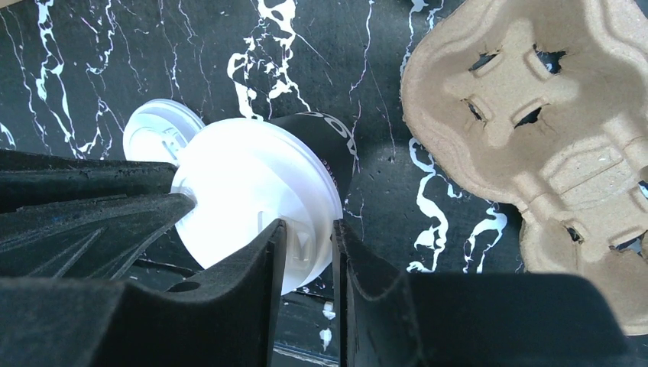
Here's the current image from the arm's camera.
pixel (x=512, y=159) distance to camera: 20cm
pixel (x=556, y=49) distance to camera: 17cm
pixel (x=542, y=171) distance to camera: 18cm
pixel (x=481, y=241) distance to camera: 25cm
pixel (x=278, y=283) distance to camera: 14cm
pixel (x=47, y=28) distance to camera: 29cm
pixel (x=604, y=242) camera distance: 22cm
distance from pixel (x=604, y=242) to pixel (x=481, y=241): 7cm
